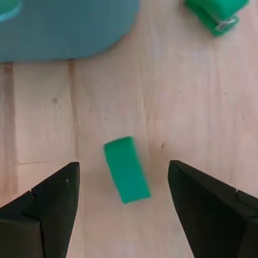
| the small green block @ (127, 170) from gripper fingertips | 2 centimetres |
